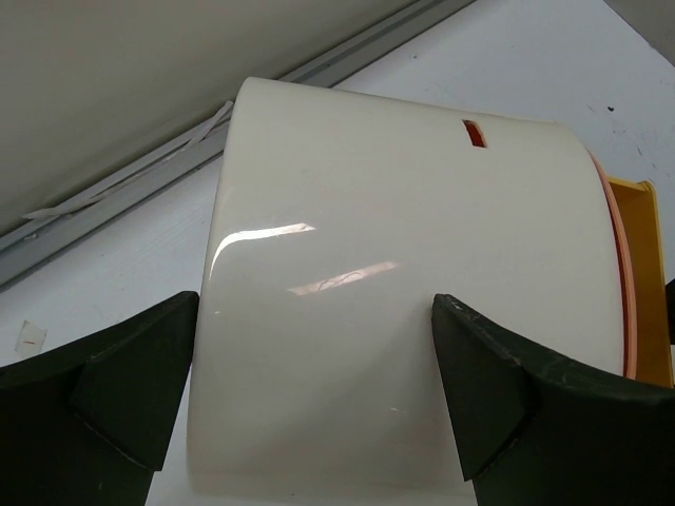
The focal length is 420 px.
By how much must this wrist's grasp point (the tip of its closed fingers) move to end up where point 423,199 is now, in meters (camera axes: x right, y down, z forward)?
(0.039, -0.038, 0.001)

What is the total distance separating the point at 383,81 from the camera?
0.489m

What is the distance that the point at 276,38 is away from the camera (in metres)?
0.427

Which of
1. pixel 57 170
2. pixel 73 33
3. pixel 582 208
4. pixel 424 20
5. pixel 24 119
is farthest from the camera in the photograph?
pixel 424 20

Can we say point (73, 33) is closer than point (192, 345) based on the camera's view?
No

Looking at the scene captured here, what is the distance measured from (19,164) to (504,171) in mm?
368

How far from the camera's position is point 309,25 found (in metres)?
0.445

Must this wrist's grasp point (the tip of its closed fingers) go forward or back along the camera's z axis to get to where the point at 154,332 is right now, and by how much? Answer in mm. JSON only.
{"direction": "back", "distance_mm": 37}

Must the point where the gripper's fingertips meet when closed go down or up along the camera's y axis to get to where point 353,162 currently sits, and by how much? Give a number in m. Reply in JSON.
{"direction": "up", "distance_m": 0.051}

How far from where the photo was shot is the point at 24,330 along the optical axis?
35.1 centimetres

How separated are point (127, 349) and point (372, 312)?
0.074 meters

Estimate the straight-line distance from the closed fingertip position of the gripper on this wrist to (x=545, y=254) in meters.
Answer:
0.088

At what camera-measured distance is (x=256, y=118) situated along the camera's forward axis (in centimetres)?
15.9

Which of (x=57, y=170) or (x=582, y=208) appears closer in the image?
(x=582, y=208)

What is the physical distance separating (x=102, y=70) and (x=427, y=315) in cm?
31.9

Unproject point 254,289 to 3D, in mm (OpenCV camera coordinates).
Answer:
(-24, 10, 133)

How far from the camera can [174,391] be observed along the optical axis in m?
0.126

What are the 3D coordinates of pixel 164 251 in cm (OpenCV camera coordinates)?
(-15.6, -0.5, 38.8)

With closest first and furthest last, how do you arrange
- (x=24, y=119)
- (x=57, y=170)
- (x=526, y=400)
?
(x=526, y=400), (x=24, y=119), (x=57, y=170)

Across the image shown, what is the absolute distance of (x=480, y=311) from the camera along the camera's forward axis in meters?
0.145

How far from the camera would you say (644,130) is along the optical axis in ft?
1.748

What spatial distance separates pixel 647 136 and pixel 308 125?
0.570 meters

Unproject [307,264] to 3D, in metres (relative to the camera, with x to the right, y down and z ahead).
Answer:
(-0.007, 0.002, 0.136)

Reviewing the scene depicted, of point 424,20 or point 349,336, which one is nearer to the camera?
point 349,336

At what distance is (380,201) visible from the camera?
5.79 inches

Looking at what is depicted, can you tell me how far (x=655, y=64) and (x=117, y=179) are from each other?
0.712 meters

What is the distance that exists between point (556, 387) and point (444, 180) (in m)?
0.101
